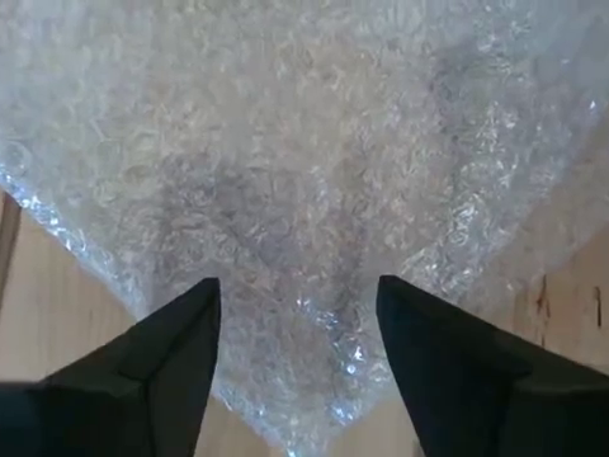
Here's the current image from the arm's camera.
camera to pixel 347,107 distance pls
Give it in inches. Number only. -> 5.6
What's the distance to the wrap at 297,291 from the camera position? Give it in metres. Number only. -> 0.136
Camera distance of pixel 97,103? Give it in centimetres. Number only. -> 12.8
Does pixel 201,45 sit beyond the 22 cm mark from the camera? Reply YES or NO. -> NO
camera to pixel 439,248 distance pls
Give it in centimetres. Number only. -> 14.6
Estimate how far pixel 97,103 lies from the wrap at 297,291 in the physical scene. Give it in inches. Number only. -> 3.5
